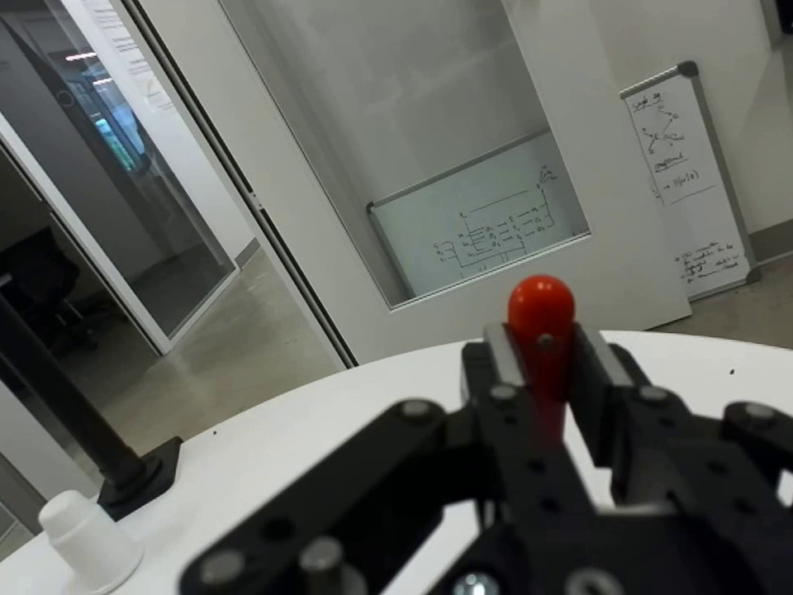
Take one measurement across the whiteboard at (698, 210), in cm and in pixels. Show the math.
Actual size ≈ 61.8 cm
Edges: (657, 75), (723, 289)
Size in the image = √((723 − 657)² + (289 − 75)²) = 224 px
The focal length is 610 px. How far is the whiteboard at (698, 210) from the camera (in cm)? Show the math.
Distance from the camera = focal length × actual size / size in the image = 610 × 61.8 / 224 = 168.3 cm
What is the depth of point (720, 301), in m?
1.661
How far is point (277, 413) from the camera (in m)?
0.563
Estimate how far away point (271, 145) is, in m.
1.615
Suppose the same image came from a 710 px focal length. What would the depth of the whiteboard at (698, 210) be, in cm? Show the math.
Distance from the camera = focal length × actual size / size in the image = 710 × 61.8 / 224 = 195.9 cm
